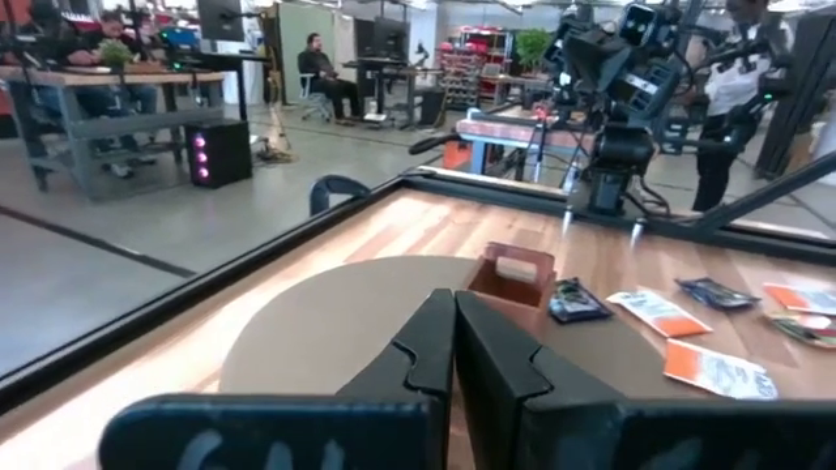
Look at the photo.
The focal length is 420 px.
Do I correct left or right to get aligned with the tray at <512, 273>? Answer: Right.
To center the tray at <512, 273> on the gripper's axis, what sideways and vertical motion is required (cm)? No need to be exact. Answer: 9 centimetres to the right; 13 centimetres down.
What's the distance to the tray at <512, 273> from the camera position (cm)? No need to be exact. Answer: Approximately 45 centimetres.
